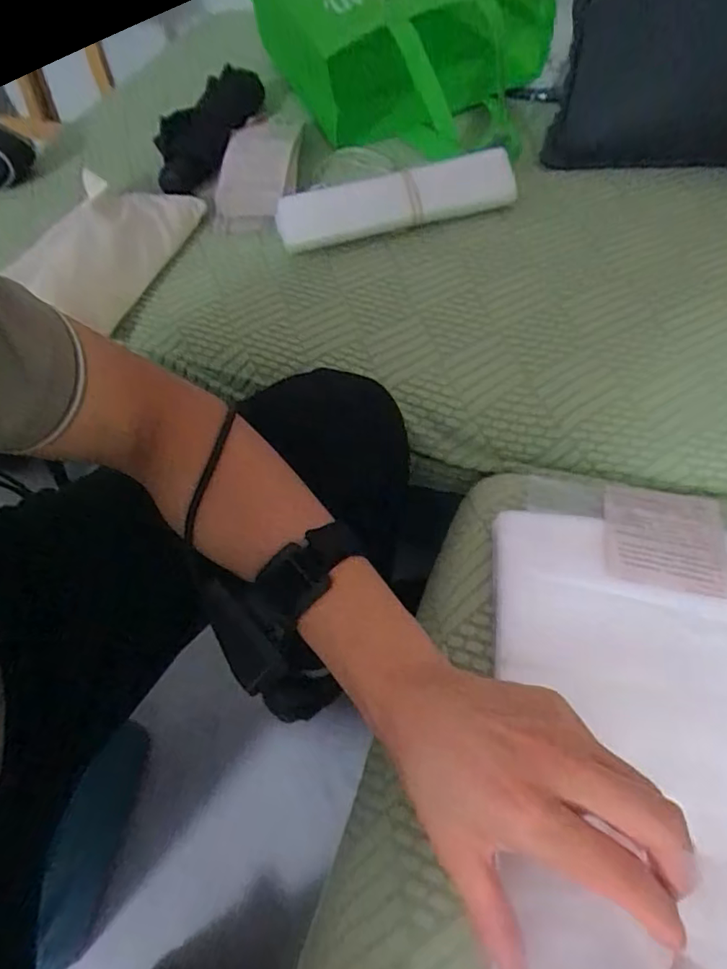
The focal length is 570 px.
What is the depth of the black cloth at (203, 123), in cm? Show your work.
Edges: (248, 69), (162, 192)
Real size ≈ 19.2 cm
Apparent size = √((248 − 162)² + (192 − 69)²) = 150 px
Depth = focal length × real size ÷ apparent size = 570 × 19.2 ÷ 150 = 73.0 cm
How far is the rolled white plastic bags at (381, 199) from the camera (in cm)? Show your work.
Edges: (276, 228), (514, 172)
Real size ≈ 26.3 cm
Apparent size = √((514 − 276)² + (228 − 172)²) = 244 px
Depth = focal length × real size ÷ apparent size = 570 × 26.3 ÷ 244 = 61.4 cm
